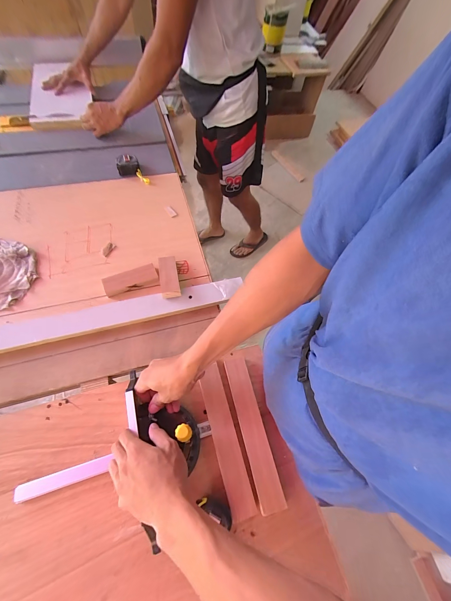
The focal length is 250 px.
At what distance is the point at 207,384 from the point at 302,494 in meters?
0.26

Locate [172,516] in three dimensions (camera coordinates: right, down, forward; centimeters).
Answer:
(-6.3, 25.6, 29.8)

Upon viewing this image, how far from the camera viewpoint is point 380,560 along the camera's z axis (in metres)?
1.06

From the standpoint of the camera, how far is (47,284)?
0.59 m

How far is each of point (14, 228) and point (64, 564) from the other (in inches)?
28.20

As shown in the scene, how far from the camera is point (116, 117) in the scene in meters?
0.83

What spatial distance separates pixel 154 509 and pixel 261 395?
262 mm

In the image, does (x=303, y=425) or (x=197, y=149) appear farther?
(x=197, y=149)

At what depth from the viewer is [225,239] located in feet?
5.74

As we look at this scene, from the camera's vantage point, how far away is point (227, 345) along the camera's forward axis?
14.80 inches

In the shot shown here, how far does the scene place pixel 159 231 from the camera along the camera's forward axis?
689mm

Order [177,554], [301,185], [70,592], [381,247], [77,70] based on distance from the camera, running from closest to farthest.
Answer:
[381,247] < [177,554] < [70,592] < [77,70] < [301,185]

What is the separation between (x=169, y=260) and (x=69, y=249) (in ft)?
0.86

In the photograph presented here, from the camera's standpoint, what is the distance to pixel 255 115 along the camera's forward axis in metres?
0.90

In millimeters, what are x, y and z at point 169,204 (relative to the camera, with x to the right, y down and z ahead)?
(-164, -281, 737)

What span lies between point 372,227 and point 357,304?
79mm

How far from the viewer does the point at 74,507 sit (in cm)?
41.3

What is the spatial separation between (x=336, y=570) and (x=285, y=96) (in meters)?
2.89

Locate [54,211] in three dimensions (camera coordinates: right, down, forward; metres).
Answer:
(-0.471, -0.245, 0.694)

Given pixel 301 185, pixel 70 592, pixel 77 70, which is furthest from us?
pixel 301 185

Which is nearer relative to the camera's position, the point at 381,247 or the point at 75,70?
the point at 381,247

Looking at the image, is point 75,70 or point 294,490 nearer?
point 294,490

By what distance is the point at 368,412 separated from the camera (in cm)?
22.8
